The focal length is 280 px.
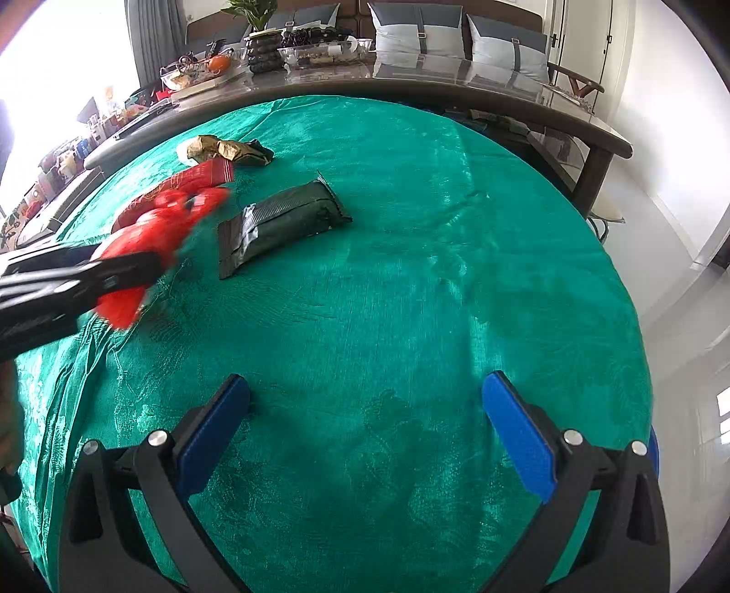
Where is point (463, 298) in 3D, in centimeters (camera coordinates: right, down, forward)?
(5.0, -0.3, 13.7)

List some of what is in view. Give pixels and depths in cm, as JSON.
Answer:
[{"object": "green cloth", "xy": [411, 274], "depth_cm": 14.6}, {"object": "dark green packet", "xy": [278, 224], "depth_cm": 15.3}]

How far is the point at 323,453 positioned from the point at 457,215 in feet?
0.53

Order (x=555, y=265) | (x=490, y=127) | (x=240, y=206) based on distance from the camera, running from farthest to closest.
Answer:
(x=490, y=127) > (x=240, y=206) > (x=555, y=265)

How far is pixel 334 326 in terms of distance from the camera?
12.9 cm

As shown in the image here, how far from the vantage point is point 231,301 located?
13.7cm

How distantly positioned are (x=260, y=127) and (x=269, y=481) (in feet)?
1.23

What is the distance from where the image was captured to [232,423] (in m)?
0.09

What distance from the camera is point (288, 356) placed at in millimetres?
120

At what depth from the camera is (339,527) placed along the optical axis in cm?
7.9

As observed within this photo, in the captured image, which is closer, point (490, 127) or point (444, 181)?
point (444, 181)

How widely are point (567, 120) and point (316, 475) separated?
0.61 meters

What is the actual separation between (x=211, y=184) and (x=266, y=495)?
20.5 cm

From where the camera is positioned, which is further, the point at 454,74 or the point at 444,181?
the point at 454,74

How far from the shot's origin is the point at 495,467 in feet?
0.29

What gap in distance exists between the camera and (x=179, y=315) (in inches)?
5.22

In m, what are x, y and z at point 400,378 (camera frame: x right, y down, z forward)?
(0.015, 0.031, 0.114)

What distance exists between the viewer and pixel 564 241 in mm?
165
